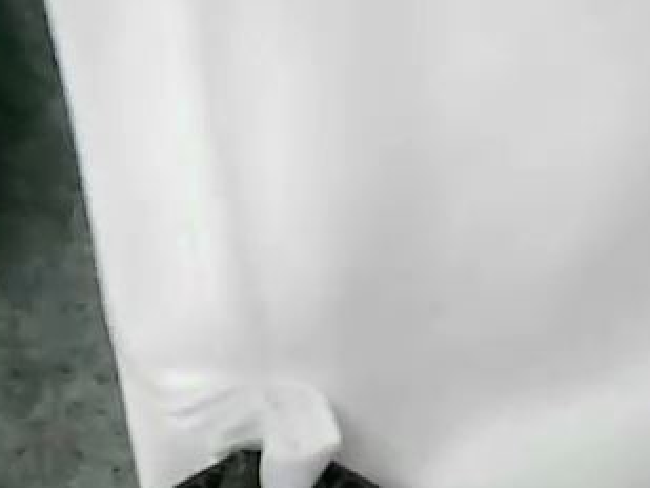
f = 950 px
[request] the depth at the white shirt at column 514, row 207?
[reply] about 11.5 centimeters
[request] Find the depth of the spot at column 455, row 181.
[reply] about 11.5 centimeters
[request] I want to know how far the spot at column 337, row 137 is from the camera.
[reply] about 11.4 centimeters
